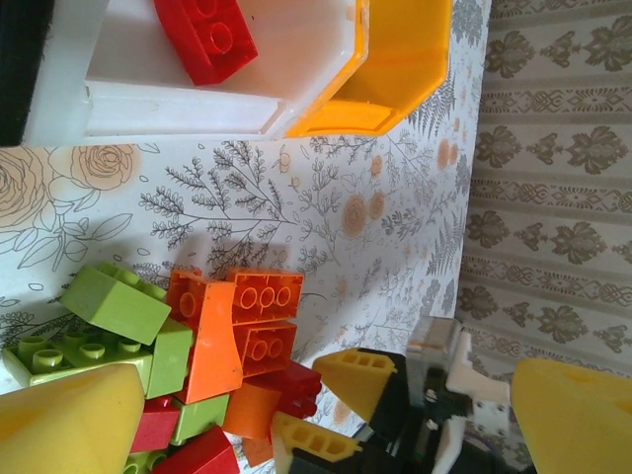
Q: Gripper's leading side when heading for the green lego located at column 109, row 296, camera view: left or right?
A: Left.
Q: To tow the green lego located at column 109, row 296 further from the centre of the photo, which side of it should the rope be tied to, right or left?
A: Left.
